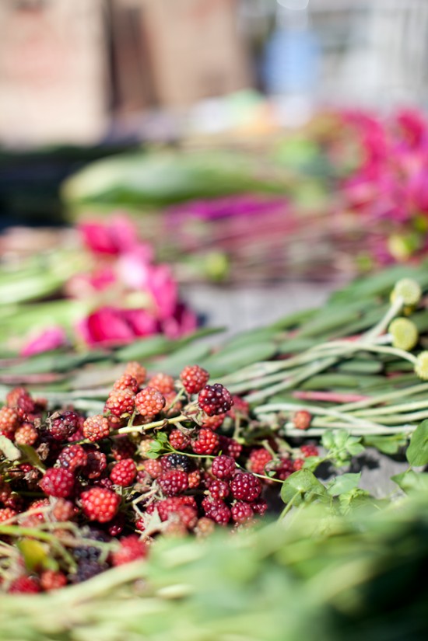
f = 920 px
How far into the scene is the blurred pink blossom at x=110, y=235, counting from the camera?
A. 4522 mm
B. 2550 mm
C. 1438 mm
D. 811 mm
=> D. 811 mm
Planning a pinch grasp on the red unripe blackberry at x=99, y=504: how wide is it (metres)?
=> 0.017 m
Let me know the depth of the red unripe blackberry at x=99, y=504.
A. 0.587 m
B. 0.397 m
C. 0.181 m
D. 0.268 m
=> B. 0.397 m
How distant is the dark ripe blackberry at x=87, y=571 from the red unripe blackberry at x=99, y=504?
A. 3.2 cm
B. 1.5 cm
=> A. 3.2 cm
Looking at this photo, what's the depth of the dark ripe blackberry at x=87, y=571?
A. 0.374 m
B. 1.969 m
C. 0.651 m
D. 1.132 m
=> A. 0.374 m
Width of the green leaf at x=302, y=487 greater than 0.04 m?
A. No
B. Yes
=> A. No
